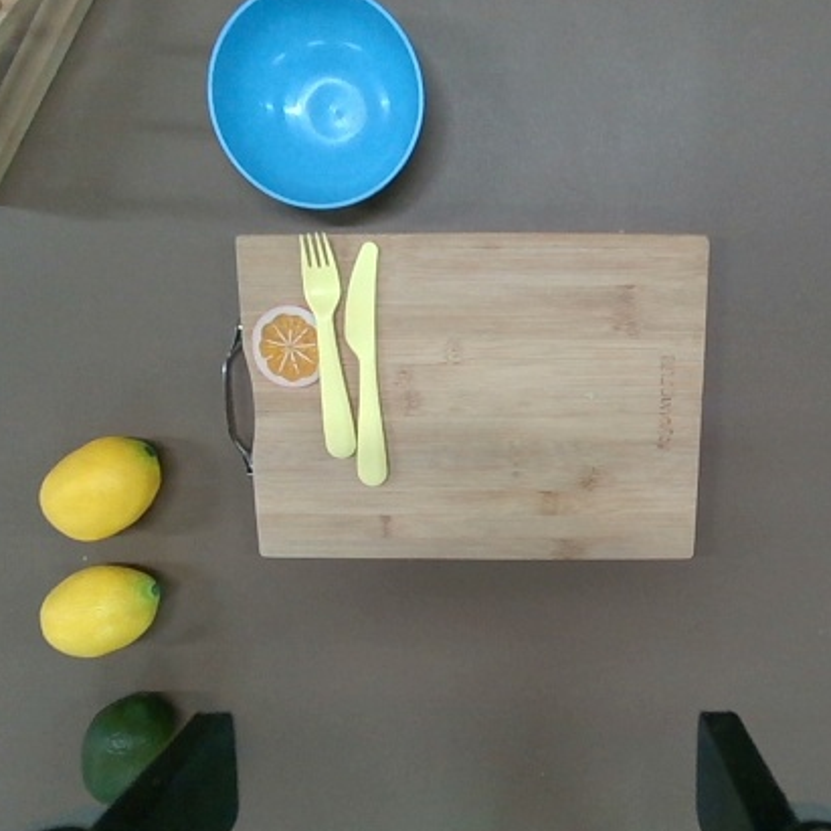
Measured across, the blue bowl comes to 0.135 m.
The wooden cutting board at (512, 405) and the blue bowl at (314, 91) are 0.250 m apart.
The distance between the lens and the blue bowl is 0.519 m.
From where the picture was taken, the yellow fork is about 0.548 m away.
